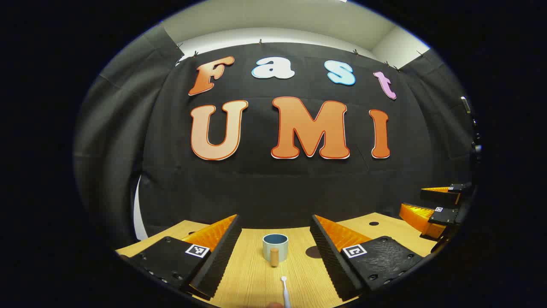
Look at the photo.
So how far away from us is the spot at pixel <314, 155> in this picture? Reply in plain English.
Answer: The spot at pixel <314, 155> lies at roughly 600 millimeters from the camera.
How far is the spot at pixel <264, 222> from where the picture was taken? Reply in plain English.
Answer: From the look of it, the spot at pixel <264, 222> is 599 millimeters from the camera.
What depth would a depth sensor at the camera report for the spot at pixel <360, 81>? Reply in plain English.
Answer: Seen from the camera, the spot at pixel <360, 81> lies at a depth of 602 millimeters.
